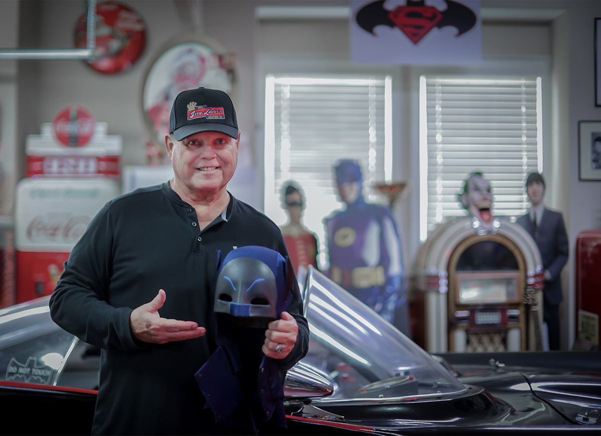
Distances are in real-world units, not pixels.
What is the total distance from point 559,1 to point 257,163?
289 cm

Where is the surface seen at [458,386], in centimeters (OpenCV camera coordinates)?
(54, 57, 145)

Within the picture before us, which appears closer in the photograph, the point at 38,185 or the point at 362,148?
the point at 38,185

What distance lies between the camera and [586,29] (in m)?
3.46

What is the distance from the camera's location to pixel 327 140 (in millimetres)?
3906

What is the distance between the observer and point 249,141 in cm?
344

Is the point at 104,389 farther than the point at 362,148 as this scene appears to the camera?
No

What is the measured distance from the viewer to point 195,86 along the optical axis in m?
3.30

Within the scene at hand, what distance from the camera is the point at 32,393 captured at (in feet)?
4.09

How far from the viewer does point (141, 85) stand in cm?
341

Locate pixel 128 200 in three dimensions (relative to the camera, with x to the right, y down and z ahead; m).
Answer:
(-0.45, -0.05, 1.12)

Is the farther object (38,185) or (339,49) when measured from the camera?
(339,49)

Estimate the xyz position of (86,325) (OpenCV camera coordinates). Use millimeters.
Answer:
(-490, 247, 977)

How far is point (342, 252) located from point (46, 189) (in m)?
2.23

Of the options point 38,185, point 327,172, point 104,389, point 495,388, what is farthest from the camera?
point 327,172

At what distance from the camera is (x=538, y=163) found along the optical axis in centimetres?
400

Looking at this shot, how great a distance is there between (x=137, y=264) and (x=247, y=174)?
7.45ft

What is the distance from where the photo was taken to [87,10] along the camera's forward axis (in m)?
2.91

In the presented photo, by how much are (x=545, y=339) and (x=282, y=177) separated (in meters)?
2.52

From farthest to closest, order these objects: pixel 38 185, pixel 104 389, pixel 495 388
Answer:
pixel 38 185 > pixel 495 388 > pixel 104 389

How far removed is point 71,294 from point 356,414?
866 millimetres

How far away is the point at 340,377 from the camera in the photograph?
1462 millimetres

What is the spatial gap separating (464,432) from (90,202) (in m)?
2.86
